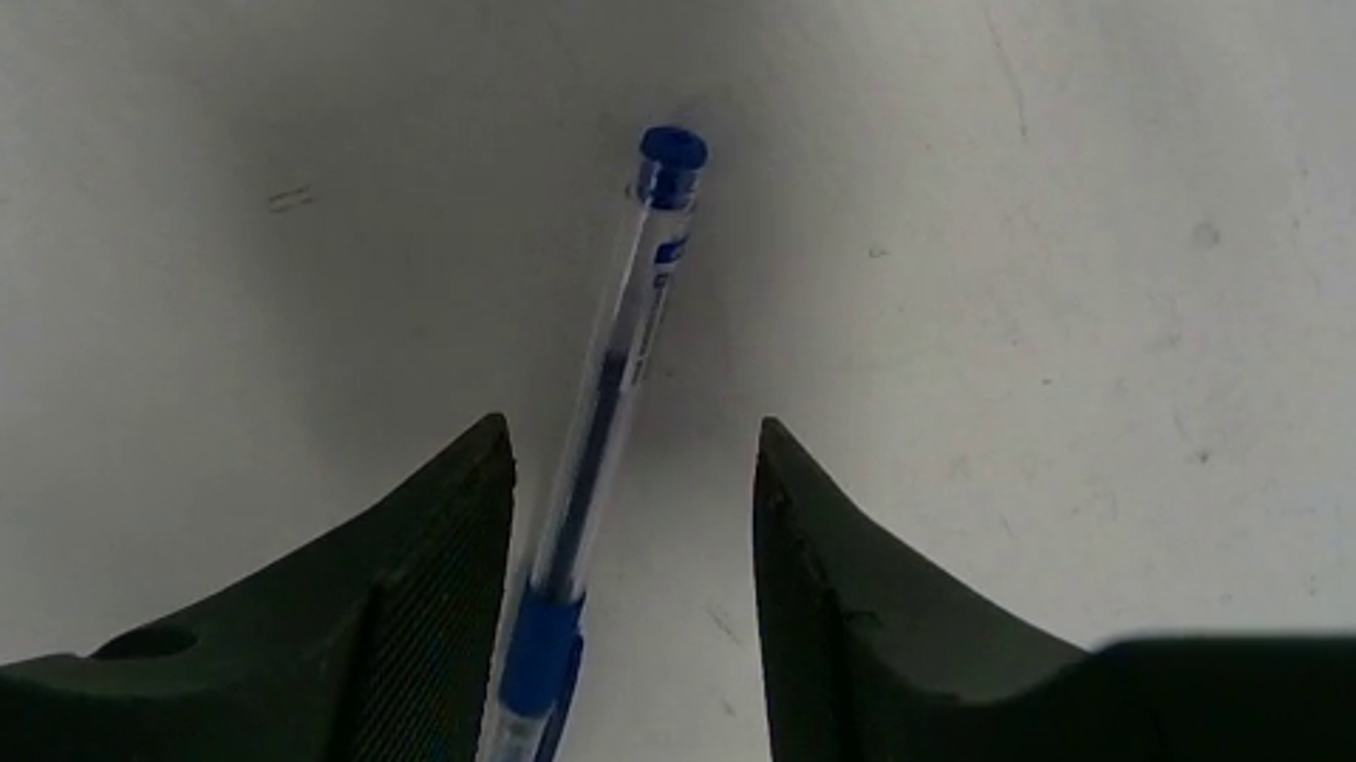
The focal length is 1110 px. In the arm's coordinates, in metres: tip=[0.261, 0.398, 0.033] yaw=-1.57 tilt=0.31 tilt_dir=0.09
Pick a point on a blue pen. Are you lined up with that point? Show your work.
Blue pen: pixel (612, 361)
Where the gripper would land: (636, 382)
Error right in the picture ~ -0.004 m
Error up in the picture ~ 0.004 m
Picture right, in the arm's axes = (cos(yaw), sin(yaw)) = (cos(-1.57), sin(-1.57)) = (0.001, -1.000)
Picture up, in the arm's axes = (-sin(yaw), cos(yaw)) = (1.000, 0.001)
Move = error right * picture right + error up * picture up = -0.004 * (0.001, -1.000) + 0.004 * (1.000, 0.001) = (0.004, 0.004) m
New position = tip + move = (0.261, 0.398) + (0.004, 0.004) = (0.265, 0.402) m
Distance to move = sqrt(0.004**2 + 0.004**2) = 0.006 m
Lined up (within 0.02 m)? 0.006 < 0.02, so yes
